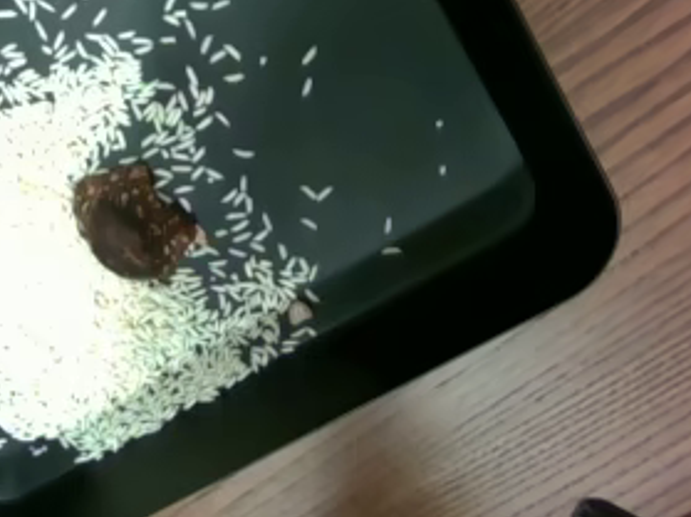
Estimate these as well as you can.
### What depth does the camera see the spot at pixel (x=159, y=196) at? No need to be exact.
Close to 11 inches.

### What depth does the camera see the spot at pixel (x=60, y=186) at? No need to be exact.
Close to 10 inches.

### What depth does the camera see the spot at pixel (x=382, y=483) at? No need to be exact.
Close to 13 inches.

